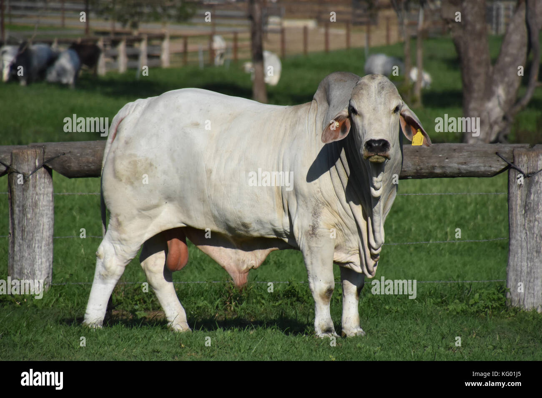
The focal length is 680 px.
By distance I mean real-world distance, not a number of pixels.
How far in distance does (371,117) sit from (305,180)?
713 mm

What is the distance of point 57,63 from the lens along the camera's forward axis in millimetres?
23406

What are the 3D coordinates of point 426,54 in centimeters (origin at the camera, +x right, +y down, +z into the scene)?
(791, -736, 3472)

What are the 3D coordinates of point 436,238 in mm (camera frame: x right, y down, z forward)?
(1992, 475, 8242)

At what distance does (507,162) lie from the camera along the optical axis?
598 centimetres

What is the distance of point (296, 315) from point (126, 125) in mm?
2208

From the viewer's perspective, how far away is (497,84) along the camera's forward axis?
12.5 metres

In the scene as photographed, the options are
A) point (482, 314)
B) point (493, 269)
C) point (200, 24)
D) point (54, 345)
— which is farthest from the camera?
point (200, 24)

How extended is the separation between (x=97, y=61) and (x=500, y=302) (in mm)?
22292

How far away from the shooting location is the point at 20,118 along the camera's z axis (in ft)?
52.1

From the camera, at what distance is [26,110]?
55.7 feet

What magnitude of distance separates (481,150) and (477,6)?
6.49 m

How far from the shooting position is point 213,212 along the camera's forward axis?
510 centimetres

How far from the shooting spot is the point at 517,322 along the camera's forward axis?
5805 mm

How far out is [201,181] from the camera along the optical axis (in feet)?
16.7

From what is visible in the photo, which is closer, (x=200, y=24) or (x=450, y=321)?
(x=450, y=321)

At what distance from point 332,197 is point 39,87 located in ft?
61.9

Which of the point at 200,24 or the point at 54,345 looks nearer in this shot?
the point at 54,345

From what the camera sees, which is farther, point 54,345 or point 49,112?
point 49,112

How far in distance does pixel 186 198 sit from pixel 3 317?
6.32 feet

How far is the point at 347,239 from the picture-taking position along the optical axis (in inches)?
195

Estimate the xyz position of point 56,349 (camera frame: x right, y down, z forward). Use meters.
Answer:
(-1.56, 1.09, 4.95)

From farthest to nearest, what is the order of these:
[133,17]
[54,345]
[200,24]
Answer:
[200,24] → [133,17] → [54,345]
